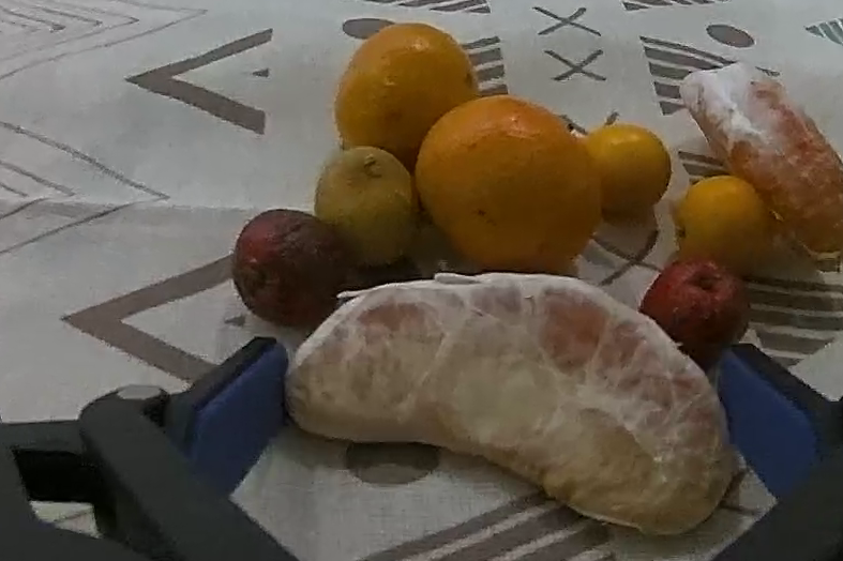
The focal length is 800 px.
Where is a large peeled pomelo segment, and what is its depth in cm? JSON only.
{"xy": [517, 405], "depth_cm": 14.6}
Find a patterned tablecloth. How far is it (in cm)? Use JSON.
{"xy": [35, 94], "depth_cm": 21.3}
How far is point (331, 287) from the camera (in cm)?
16.5
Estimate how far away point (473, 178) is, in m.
0.168
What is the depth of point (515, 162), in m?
0.170
